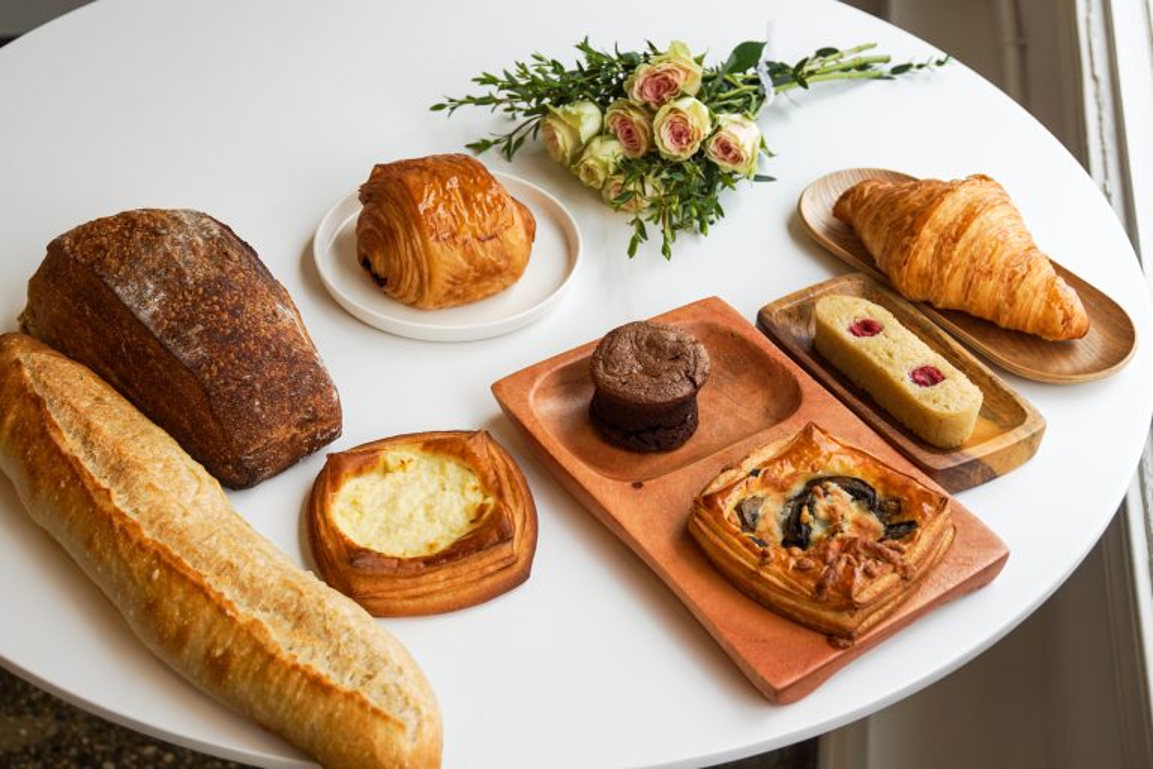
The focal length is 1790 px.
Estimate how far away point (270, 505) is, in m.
0.954
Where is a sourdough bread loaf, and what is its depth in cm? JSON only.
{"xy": [188, 338], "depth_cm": 94.0}
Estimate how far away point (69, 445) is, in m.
0.907
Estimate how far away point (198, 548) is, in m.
0.875
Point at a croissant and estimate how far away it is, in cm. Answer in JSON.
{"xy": [963, 253], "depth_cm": 107.5}
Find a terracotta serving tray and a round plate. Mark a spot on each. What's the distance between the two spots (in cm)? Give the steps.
Terracotta serving tray: pixel (682, 473), depth ~ 96.8 cm
Round plate: pixel (463, 317), depth ~ 107.2 cm
Gap across the image ~ 15.3 cm
Depth gap = 107.2 - 96.8 = 10.4 cm
Total distance = sqrt(gap across the image**2 + depth gap**2) = sqrt(15.3**2 + 10.4**2) = 18.5 cm
